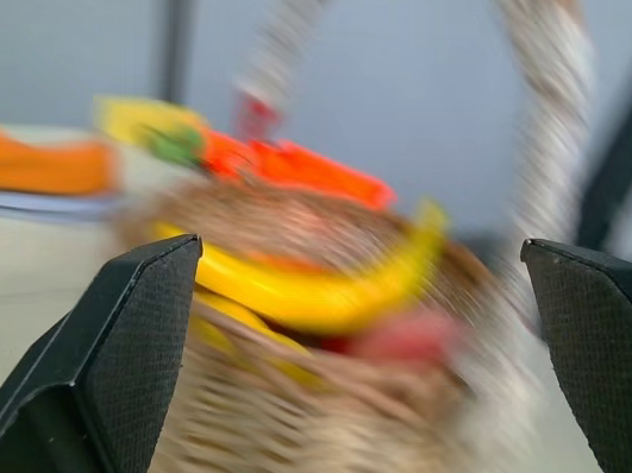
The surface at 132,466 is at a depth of 7 centimeters.
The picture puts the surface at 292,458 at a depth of 15 centimeters.
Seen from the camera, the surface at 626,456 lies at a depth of 7 centimeters.
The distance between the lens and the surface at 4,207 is 40 centimeters.
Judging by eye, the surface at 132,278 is 7 centimeters from the camera.
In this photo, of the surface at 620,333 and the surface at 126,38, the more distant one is the surface at 126,38.
